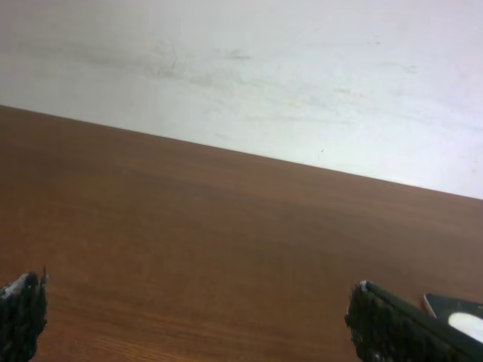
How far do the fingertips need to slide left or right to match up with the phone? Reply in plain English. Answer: The left/right gap between the gripper fingers and the phone measures 27.6 centimetres right.
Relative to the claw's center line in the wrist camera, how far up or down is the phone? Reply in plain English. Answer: Aligning the fingers with the phone, as seen in the wrist camera, takes a vertical move of 19.9 centimetres down.
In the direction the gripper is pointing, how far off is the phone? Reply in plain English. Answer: The forward distance from the fingertips along the tool axis to the phone is 16.7 centimetres.
